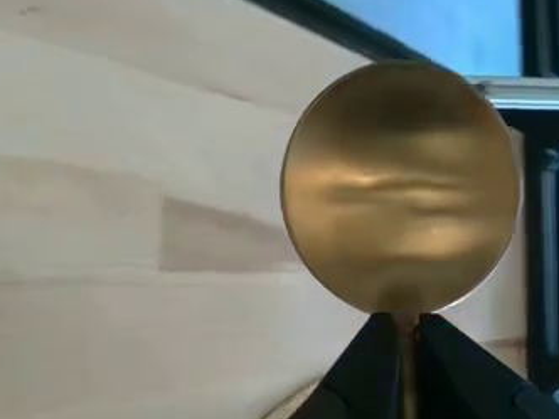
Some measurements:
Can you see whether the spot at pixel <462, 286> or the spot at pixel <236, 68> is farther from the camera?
spot at pixel <236, 68>

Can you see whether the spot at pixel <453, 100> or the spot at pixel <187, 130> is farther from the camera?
spot at pixel <187, 130>

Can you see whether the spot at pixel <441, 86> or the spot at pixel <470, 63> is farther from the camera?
spot at pixel <470, 63>

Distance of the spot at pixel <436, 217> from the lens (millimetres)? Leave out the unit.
100

